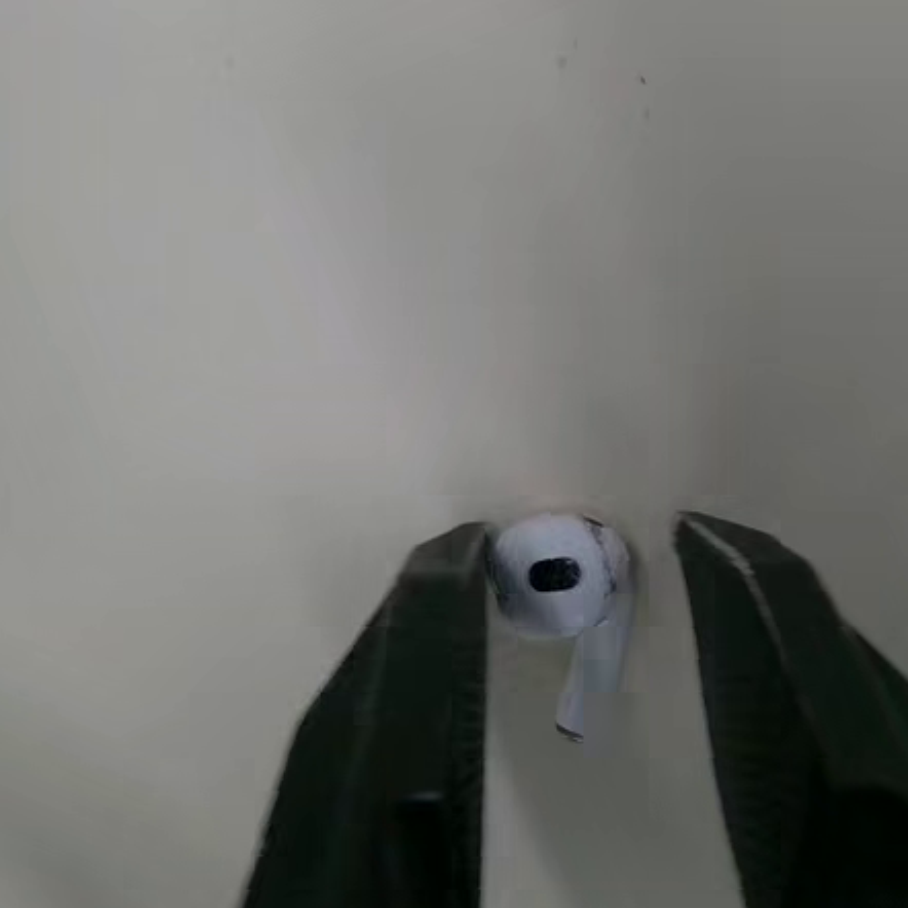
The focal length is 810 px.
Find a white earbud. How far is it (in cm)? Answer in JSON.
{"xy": [561, 565], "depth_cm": 10.9}
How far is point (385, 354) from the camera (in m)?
0.111
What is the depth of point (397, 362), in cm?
11.1
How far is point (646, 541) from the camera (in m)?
0.112
